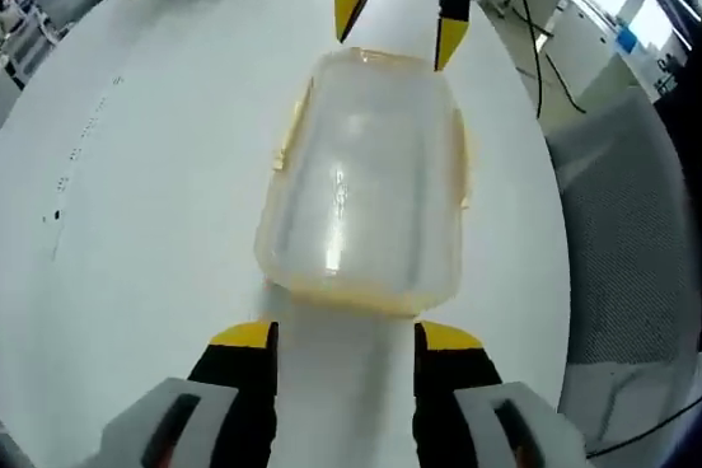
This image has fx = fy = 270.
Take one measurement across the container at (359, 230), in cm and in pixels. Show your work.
Actual size ≈ 17.4 cm
Opposite edges: (275, 163), (466, 197)
Size in pixels = √((466 - 275)² + (197 - 163)²) = 194 px
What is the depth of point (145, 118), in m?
0.232
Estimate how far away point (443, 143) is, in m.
0.256
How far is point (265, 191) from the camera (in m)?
0.214
